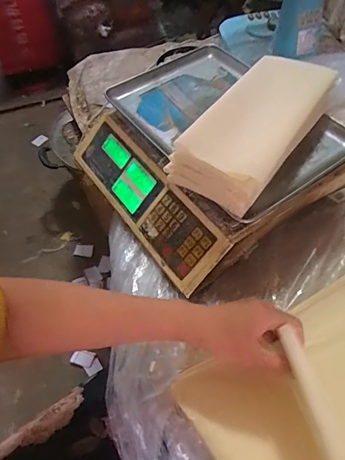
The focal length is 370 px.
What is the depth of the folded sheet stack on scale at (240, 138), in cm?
50.1
